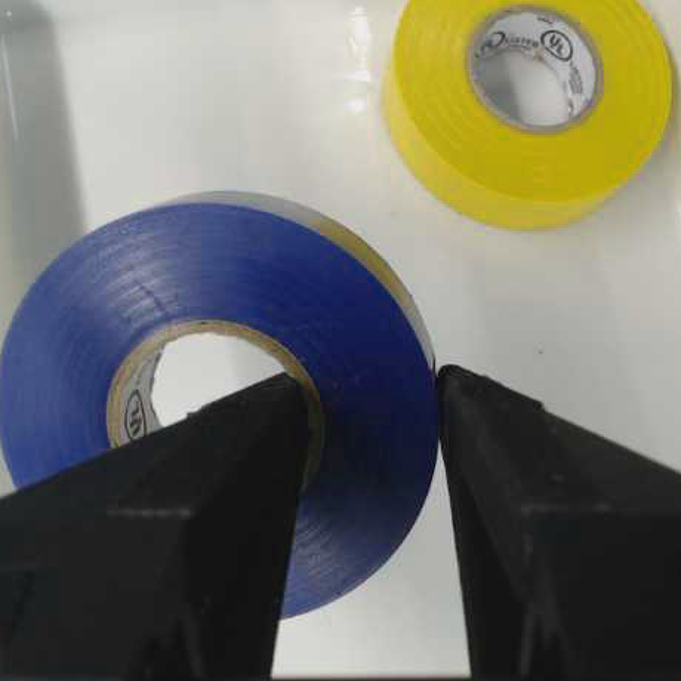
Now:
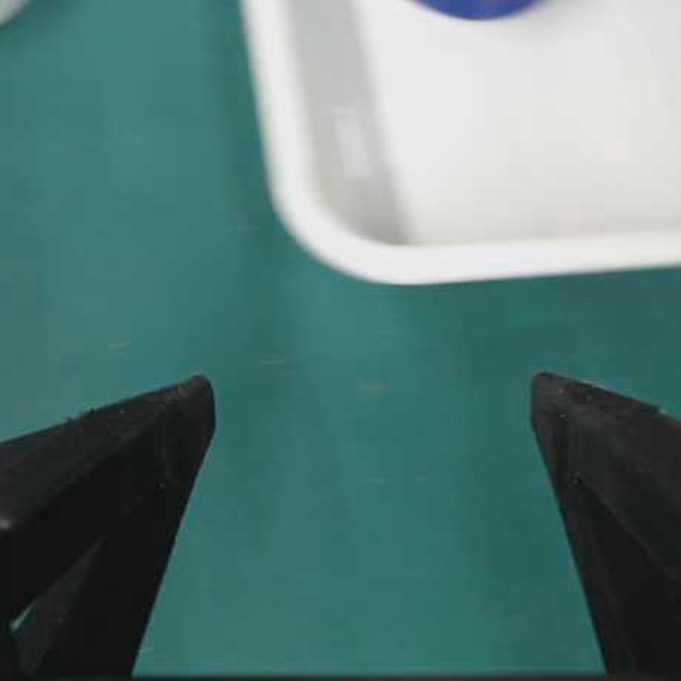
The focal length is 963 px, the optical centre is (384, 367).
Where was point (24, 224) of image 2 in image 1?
out of view
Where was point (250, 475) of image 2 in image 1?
out of view
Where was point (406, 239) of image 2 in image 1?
out of view
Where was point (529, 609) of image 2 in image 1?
out of view
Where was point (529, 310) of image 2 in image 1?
out of view
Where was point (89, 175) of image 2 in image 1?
out of view
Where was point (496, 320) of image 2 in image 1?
out of view
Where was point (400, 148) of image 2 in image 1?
out of view
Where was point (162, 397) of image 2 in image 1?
on the gripper
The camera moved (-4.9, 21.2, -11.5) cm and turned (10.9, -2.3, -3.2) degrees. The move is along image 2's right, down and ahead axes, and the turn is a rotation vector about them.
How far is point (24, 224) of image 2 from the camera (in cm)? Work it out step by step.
In image 1: out of view, so can't triangulate
Depth by eye ≈ 28.7 cm
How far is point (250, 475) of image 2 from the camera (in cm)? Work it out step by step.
In image 1: out of view, so can't triangulate
Depth by eye ≈ 26.5 cm
